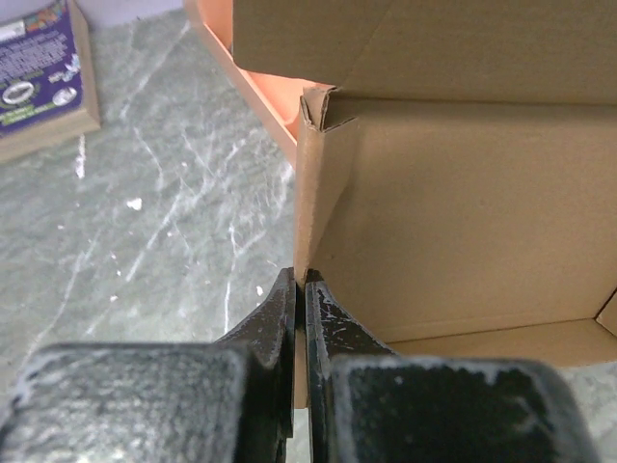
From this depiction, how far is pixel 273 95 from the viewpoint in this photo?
1.051ft

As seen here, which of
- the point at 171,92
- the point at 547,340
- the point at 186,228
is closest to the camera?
the point at 547,340

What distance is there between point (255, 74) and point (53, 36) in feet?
0.81

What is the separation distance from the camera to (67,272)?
0.947 feet

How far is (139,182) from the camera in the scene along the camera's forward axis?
32.6 cm

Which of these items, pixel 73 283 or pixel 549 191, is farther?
pixel 73 283

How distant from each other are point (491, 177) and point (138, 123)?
0.32 metres

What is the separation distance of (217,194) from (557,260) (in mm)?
242

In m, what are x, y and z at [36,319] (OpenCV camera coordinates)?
(-0.198, 0.062, 0.272)

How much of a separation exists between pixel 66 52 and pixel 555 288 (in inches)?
18.88

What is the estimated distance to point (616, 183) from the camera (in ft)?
0.57

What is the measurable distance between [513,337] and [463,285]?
0.06 meters

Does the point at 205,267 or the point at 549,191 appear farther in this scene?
the point at 205,267

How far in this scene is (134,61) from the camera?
16.08 inches

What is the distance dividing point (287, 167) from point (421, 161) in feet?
0.60

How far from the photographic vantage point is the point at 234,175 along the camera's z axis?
320 mm

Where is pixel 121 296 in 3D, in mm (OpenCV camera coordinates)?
(-136, 46, 275)

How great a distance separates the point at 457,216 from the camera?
6.83 inches

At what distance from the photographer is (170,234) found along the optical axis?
29.7 centimetres

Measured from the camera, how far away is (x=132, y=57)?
41.2 cm

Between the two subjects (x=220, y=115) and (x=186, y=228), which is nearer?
(x=186, y=228)

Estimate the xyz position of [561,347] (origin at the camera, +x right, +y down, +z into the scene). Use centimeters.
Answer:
(14.8, 6.6, 21.8)

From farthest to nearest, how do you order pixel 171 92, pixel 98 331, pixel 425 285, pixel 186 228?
pixel 171 92 → pixel 186 228 → pixel 98 331 → pixel 425 285
